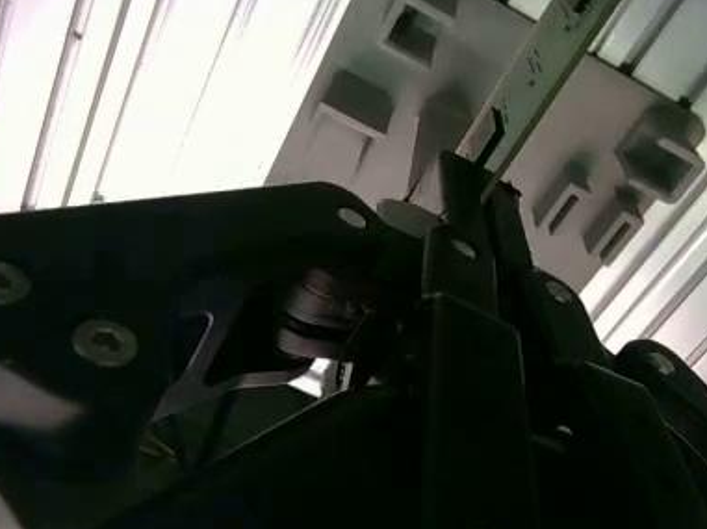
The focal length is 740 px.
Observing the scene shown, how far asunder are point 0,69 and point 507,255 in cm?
40.0

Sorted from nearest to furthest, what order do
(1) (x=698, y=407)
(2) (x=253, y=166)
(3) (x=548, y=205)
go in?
1. (1) (x=698, y=407)
2. (3) (x=548, y=205)
3. (2) (x=253, y=166)

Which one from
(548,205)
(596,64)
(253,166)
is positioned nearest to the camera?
(596,64)

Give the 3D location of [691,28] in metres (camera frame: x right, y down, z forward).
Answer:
(0.178, -0.125, 0.369)

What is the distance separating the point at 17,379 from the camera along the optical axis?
68 mm

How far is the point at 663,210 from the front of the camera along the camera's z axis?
0.429 m

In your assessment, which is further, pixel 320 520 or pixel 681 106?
pixel 681 106

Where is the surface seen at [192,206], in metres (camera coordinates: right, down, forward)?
(-0.021, -0.008, 0.099)

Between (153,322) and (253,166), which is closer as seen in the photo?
(153,322)

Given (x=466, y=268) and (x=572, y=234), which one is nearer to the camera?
(x=466, y=268)

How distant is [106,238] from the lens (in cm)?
8.8

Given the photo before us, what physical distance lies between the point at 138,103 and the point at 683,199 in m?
0.328

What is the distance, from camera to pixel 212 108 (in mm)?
433

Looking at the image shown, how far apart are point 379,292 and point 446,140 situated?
26.9cm

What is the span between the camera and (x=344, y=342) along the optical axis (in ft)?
0.373

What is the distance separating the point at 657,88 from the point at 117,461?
1.270 feet

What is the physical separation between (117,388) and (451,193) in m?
0.084

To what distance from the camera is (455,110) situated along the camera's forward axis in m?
0.405

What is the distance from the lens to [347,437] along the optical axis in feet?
0.260

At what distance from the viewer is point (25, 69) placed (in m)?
0.437

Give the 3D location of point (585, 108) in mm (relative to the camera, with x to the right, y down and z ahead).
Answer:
(128, -86, 395)

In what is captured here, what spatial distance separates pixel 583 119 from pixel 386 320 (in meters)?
0.321

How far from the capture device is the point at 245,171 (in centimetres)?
45.4
